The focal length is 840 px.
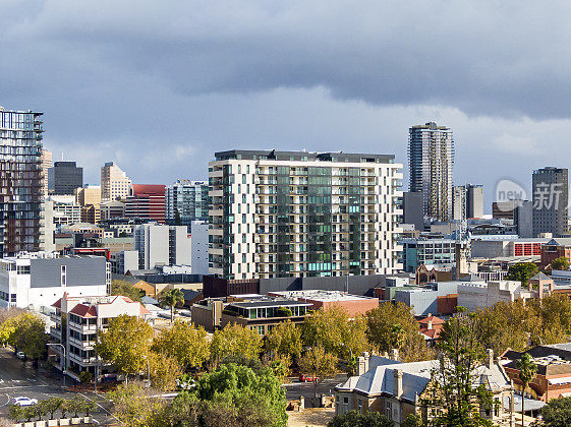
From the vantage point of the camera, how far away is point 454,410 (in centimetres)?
7086

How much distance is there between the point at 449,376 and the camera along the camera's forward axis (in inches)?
2837

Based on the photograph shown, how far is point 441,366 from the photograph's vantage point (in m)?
73.6

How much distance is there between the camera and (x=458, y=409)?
7078cm

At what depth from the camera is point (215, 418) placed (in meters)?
80.0

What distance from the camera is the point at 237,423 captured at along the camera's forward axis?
80.0 meters

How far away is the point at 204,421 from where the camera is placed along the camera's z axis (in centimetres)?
8071

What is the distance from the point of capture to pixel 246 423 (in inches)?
3162
